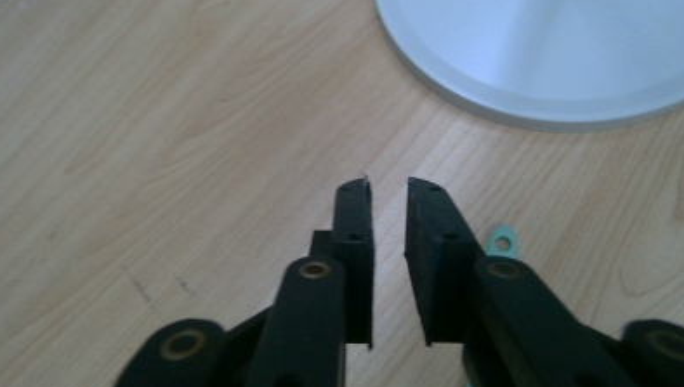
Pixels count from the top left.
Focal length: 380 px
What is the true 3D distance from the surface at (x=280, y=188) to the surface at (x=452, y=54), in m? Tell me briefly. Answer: Between the surface at (x=280, y=188) and the surface at (x=452, y=54), the distance is 0.118 m.
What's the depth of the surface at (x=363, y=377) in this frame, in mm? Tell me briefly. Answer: In camera coordinates, the surface at (x=363, y=377) has a depth of 179 mm.
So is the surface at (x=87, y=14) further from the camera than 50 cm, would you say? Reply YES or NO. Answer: NO
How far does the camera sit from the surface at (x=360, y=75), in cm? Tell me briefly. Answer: The depth of the surface at (x=360, y=75) is 21.9 cm.
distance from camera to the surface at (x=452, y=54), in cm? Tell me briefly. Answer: From where the picture was taken, the surface at (x=452, y=54) is about 19.9 cm away.
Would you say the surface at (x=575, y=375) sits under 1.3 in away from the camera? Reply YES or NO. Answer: NO
